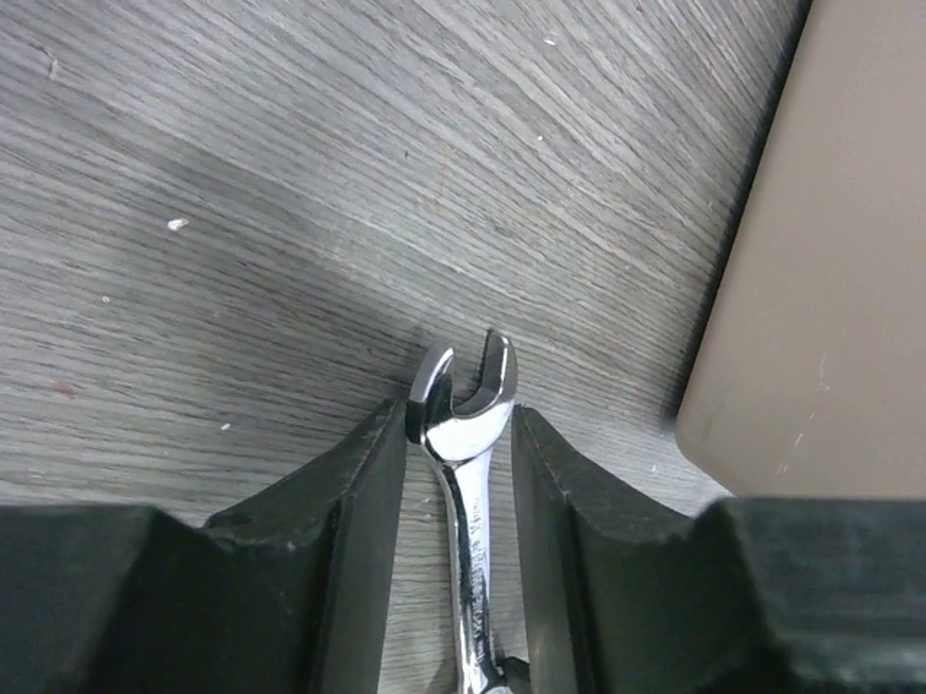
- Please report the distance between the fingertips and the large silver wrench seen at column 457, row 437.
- 1.1 centimetres.
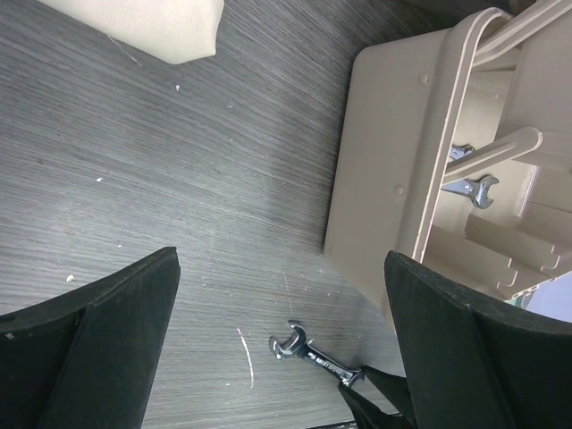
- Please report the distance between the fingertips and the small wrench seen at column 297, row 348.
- 23.9 centimetres.
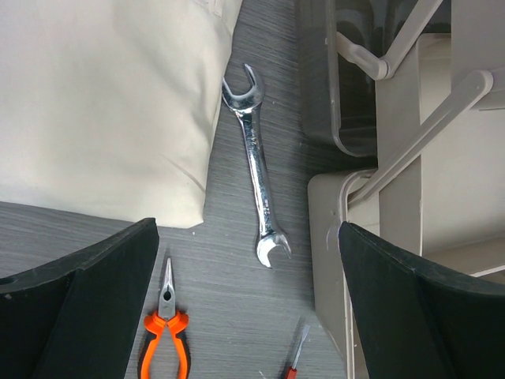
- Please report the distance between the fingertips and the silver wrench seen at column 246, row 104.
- 20.8 centimetres.
